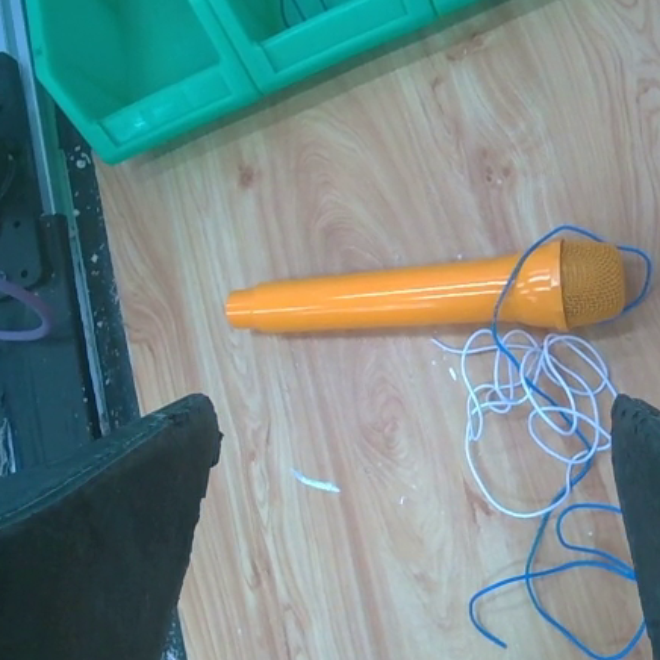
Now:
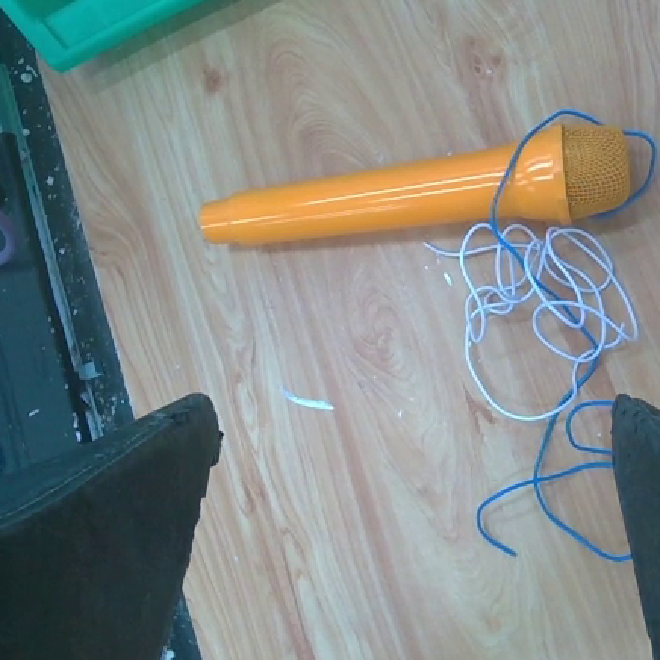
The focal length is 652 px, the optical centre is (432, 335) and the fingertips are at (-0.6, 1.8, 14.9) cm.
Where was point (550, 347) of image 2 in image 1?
[544, 448]
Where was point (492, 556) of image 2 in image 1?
[483, 646]
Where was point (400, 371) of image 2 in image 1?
[404, 459]
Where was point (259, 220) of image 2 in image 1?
[280, 311]
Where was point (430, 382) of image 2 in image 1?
[431, 471]
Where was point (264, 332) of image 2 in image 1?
[279, 413]
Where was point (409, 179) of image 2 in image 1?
[420, 282]
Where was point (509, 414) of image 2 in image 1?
[504, 509]
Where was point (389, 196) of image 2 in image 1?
[401, 296]
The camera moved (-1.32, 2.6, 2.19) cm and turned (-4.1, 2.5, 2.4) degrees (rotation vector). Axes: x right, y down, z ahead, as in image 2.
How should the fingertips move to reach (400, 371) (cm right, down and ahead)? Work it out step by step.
In image 1: (404, 459)
Lens distortion: small
Corrected for the turn = (404, 459) rotated by (4.1, -2.5, -2.4) degrees = (380, 413)
Shift in y = 413 - 371 = 42 px
Pixels from centre = 413 - 335 = 78 px
Depth = (focal length · move down - pixels from centre · move ahead) / shift = (652 · 2.6 - 78 · 2.19) / 42 = (1695.2 - 170.82) / 42 = 1524.38 / 42 = 36.3 cm
Right of the camera = (x - centre x) · depth / focal length = (400 - 432) · 36.3 / 652 = -1.8 cm
Down from the camera = (y - centre y) · depth / focal length = (371 - 335) · 36.3 / 652 = 2.0 cm
Offset = (right, down, depth) - fingertips = (-1.8, 2.0, 36.3) - (-0.6, 1.8, 14.9) = (-1.2, 0.2, 21.4) cm
Between the fingers? no
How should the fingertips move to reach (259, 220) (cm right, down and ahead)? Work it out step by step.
In image 1: (280, 311)
Lens distortion: small
Corrected for the turn = (280, 311) rotated by (4.1, -2.5, -2.4) degrees = (247, 271)
Shift in y = 271 - 220 = 51 px
Pixels from centre = 271 - 335 = -64 px
Depth = (focal length · move down - pixels from centre · move ahead) / shift = (652 · 2.6 - (-64) · 2.19) / 51 = (1695.2 - (-140.16)) / 51 = 1835.36 / 51 = 36.0 cm
Right of the camera = (x - centre x) · depth / focal length = (259 - 432) · 36.0 / 652 = -9.6 cm
Down from the camera = (y - centre y) · depth / focal length = (220 - 335) · 36.0 / 652 = -6.3 cm
Offset = (right, down, depth) - fingertips = (-9.6, -6.3, 36.0) - (-0.6, 1.8, 14.9) = (-9.0, -8.1, 21.1) cm
Between the fingers? no
